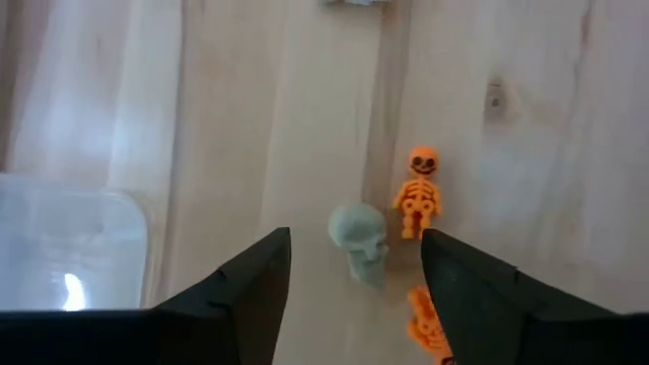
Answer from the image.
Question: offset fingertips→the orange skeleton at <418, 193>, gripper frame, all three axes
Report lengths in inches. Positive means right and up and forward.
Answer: (0.9, 0.4, 0.7)

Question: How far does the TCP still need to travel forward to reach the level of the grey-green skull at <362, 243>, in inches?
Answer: 0.4

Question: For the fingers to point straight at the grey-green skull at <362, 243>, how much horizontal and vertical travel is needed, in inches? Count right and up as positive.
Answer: (0.1, -0.3)

